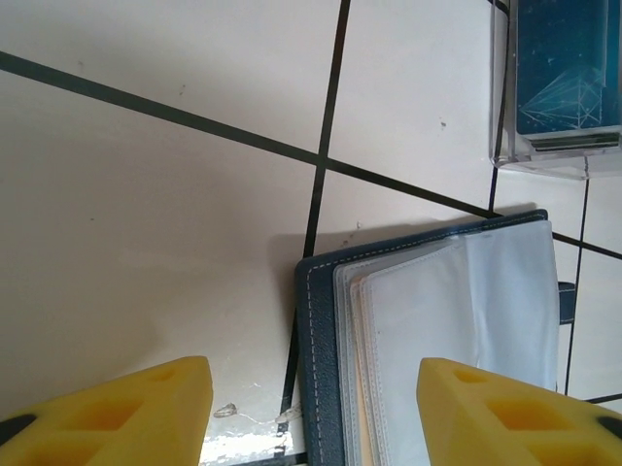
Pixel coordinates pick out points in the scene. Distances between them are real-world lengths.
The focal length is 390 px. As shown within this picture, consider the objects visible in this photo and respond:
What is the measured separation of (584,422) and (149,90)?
116 mm

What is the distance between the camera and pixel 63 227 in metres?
0.091

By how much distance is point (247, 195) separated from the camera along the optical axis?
0.380ft

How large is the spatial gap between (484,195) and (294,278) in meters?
0.111

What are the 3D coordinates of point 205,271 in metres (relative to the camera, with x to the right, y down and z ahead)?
(-0.030, 0.010, 0.110)

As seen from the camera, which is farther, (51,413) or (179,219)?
(179,219)

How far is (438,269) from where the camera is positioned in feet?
0.482

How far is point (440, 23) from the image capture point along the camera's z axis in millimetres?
161

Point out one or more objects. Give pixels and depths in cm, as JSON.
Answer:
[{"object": "holder", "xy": [559, 87], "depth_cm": 17.0}]

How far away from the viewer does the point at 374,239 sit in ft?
0.471

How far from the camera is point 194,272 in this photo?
0.354ft

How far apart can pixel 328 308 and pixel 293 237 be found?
2.5 centimetres

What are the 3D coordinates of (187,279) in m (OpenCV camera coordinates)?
(-0.034, 0.012, 0.107)

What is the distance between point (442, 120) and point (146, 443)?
6.10 inches

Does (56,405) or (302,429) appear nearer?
(56,405)

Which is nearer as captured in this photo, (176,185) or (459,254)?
(176,185)

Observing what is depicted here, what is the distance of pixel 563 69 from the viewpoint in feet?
0.557

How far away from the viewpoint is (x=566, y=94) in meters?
0.168
